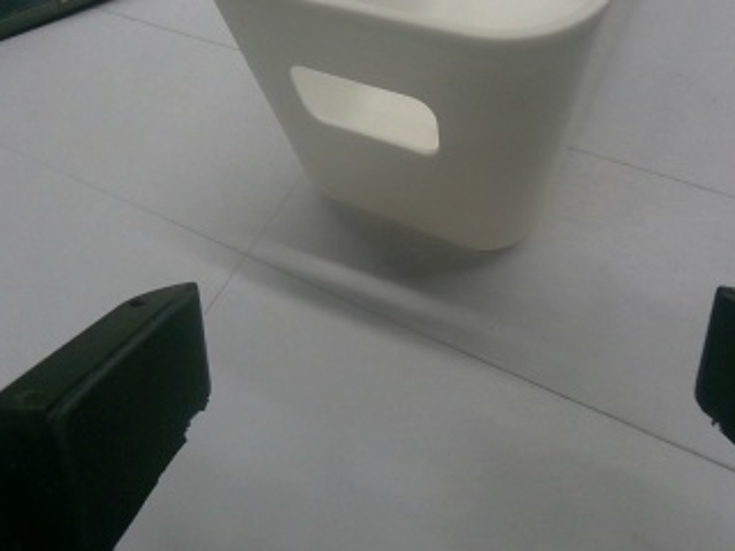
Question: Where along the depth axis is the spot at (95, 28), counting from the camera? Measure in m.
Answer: about 0.271m

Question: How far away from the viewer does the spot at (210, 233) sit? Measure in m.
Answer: about 0.199m

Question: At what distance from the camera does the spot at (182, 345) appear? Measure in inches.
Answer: about 3.2in

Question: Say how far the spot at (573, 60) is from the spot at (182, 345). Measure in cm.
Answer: about 8.8cm

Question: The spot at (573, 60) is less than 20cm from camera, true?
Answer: yes

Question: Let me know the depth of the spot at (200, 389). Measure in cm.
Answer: about 8.8cm

